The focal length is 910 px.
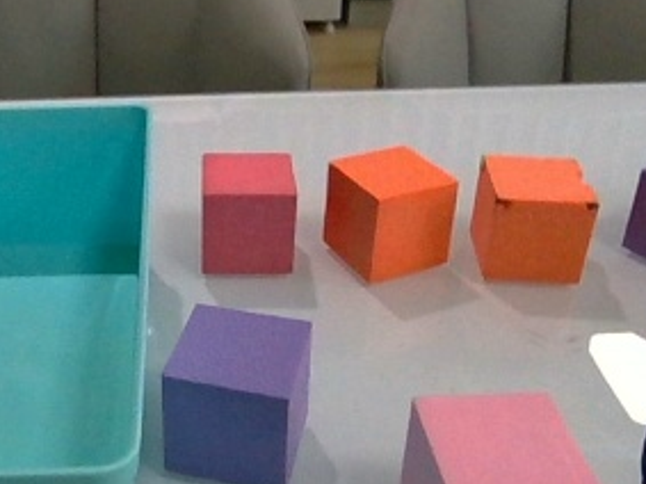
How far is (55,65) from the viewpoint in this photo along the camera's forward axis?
102.6cm

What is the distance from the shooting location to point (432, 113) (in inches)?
33.19

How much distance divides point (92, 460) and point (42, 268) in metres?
0.182

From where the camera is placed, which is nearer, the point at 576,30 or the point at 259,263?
the point at 259,263

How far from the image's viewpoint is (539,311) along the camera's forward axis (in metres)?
0.579

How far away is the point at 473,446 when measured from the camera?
376mm

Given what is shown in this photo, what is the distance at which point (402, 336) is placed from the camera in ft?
1.792

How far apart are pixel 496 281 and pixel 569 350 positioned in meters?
0.073

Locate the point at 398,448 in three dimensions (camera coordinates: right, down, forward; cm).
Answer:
(3.6, 10.2, 46.5)

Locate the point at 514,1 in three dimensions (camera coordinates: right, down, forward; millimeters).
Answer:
(210, -269, 1064)

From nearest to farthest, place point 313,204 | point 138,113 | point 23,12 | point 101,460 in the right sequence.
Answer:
point 101,460 < point 138,113 < point 313,204 < point 23,12

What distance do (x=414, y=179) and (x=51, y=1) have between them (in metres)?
0.607

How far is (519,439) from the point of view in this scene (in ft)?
1.253

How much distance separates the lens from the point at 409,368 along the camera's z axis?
20.51 inches

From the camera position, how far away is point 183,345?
0.416 metres

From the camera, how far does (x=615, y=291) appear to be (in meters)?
0.602

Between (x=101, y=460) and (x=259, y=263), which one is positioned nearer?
(x=101, y=460)

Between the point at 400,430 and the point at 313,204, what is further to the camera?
the point at 313,204

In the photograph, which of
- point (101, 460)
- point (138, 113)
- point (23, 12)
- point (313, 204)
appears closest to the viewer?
point (101, 460)

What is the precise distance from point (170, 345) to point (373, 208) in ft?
0.483

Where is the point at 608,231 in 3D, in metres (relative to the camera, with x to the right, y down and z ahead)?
(0.193, -0.007, 0.669)

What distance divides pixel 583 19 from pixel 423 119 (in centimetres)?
36.0

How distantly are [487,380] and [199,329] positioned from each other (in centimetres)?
17.5
